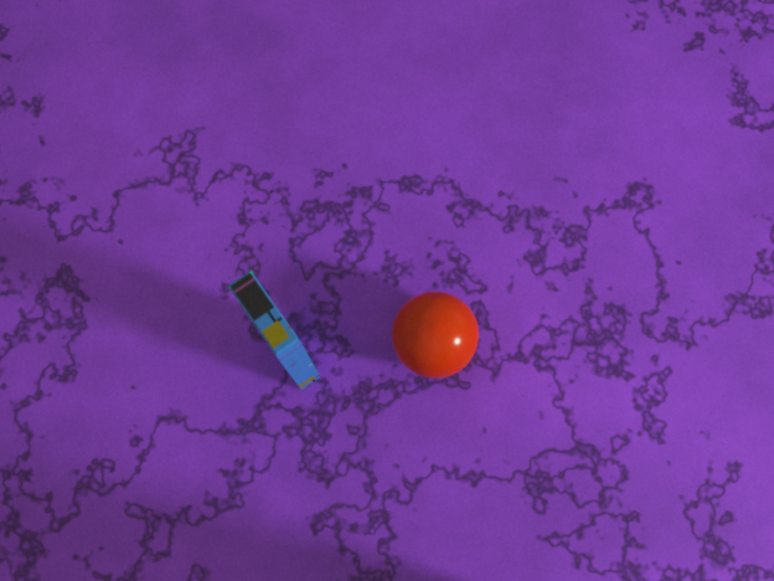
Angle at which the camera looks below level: 76 degrees
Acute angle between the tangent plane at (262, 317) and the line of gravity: 90 degrees
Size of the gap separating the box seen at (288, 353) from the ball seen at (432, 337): 37 millimeters
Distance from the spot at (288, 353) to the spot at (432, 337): 73 millimeters
